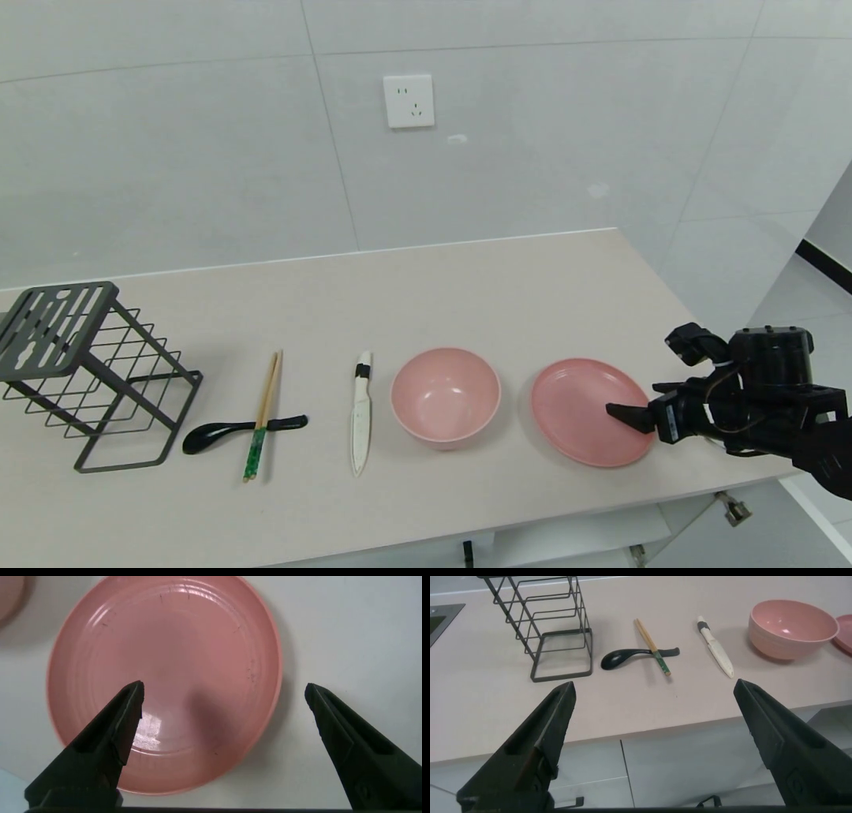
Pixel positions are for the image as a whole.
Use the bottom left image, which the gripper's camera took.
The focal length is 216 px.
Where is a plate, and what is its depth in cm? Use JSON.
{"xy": [165, 681], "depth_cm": 18.7}
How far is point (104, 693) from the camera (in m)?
0.189
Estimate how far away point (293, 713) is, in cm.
16.8
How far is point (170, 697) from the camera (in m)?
0.183
